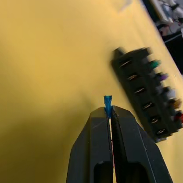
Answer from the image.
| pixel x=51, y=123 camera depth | 0.09 metres |
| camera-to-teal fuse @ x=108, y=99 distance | 0.10 metres |
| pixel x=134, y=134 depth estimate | 0.07 metres |
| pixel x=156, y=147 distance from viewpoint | 0.07 metres |
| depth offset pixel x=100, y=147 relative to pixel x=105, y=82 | -0.10 metres |
